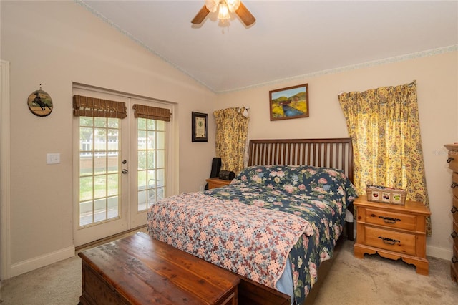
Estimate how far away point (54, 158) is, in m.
2.459
